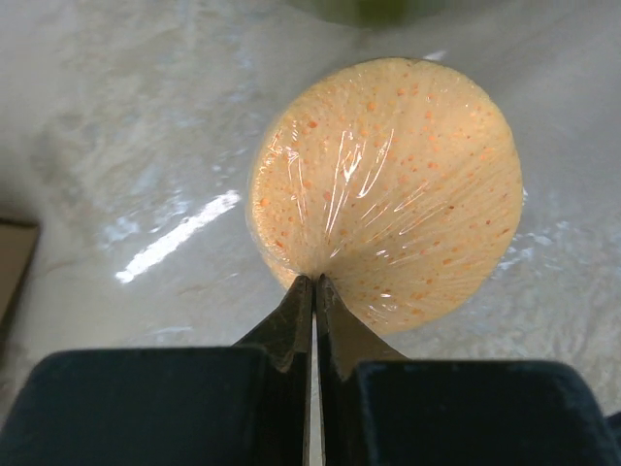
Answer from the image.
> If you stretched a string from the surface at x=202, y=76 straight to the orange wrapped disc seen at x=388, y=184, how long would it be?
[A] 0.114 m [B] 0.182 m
A
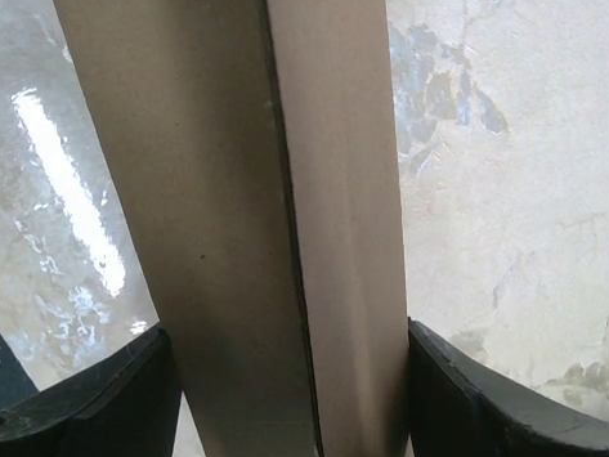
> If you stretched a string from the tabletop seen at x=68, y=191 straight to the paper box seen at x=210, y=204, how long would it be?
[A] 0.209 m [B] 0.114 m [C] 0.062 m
A
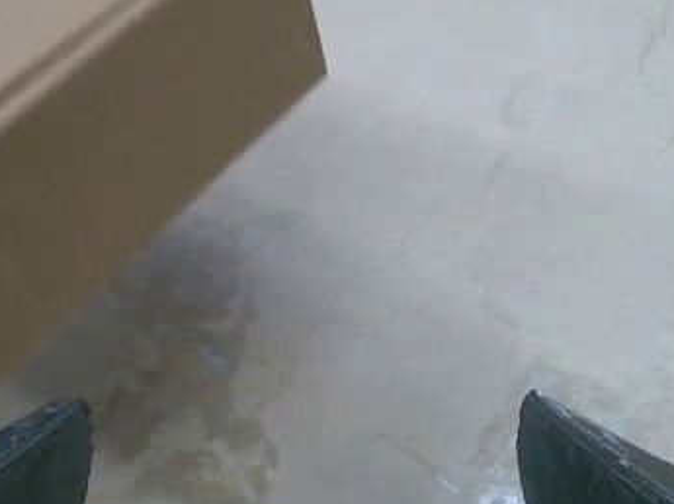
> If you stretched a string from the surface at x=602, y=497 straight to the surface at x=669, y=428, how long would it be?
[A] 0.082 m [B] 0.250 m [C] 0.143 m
B
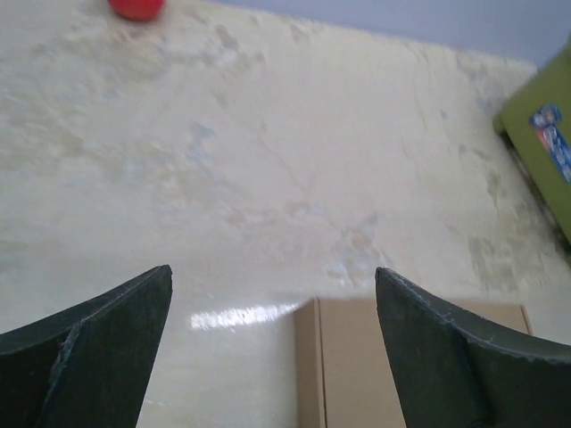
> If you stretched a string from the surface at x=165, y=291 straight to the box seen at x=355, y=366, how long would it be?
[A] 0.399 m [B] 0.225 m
B
